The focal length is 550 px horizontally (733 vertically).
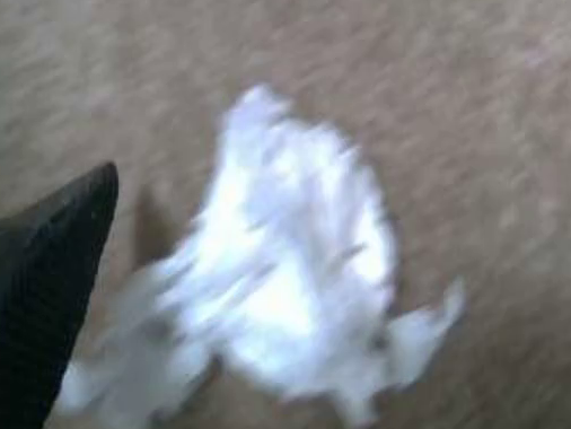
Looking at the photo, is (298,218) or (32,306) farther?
(298,218)

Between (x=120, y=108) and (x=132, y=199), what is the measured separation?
1.8 centimetres

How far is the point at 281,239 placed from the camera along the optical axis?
0.428 feet

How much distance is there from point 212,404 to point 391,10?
0.084 metres

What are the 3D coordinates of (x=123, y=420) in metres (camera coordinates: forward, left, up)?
(0.129, 0.037, -0.035)

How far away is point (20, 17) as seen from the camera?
0.484ft

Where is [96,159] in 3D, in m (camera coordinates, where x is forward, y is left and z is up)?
(0.139, 0.047, 0.010)

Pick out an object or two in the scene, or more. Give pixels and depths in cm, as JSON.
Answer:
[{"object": "crumpled white tissue", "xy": [273, 276], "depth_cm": 12.9}]

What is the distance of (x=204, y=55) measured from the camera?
140mm

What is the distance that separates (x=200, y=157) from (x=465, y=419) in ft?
0.252

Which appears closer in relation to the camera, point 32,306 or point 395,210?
point 32,306

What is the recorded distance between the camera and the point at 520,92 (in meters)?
0.131

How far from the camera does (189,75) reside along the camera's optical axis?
14.0cm

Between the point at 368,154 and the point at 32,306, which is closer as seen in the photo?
the point at 32,306

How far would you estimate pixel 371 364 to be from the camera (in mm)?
124

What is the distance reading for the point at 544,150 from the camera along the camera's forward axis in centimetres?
12.8

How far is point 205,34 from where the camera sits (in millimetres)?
141
